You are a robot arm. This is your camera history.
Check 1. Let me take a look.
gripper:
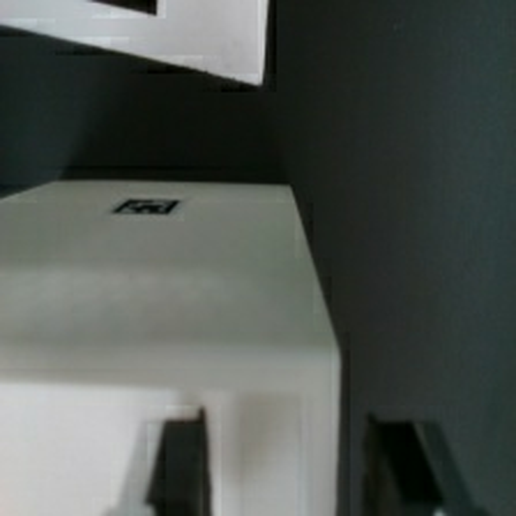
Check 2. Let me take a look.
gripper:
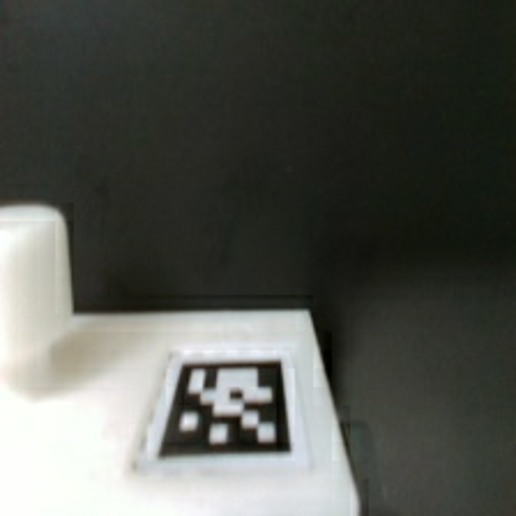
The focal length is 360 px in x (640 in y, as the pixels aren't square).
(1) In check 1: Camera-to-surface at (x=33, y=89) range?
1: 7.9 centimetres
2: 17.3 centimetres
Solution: 2
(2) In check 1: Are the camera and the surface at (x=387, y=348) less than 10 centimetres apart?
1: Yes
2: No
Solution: 2
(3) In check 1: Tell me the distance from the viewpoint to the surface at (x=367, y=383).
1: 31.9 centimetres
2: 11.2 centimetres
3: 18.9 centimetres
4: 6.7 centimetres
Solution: 3
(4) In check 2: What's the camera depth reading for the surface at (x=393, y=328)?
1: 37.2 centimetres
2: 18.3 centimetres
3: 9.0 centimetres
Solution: 3
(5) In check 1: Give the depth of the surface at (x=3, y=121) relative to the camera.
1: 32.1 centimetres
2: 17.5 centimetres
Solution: 2
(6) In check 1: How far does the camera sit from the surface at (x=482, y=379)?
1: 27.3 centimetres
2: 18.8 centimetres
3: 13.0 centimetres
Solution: 2
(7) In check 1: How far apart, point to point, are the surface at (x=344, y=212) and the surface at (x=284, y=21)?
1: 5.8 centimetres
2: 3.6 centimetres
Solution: 1
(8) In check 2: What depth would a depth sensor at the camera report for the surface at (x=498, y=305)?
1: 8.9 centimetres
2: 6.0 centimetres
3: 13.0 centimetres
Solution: 1
